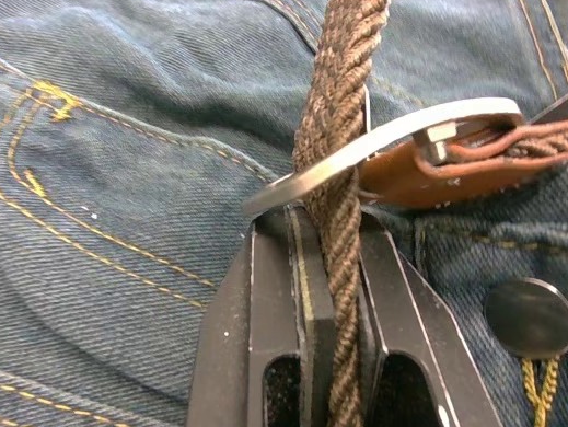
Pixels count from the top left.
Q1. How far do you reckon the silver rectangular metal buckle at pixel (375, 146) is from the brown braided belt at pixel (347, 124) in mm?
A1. 8

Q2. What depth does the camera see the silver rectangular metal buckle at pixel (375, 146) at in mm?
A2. 62

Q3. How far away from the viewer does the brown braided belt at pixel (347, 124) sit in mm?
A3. 67

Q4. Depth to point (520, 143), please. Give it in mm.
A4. 70

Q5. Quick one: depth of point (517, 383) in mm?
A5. 77

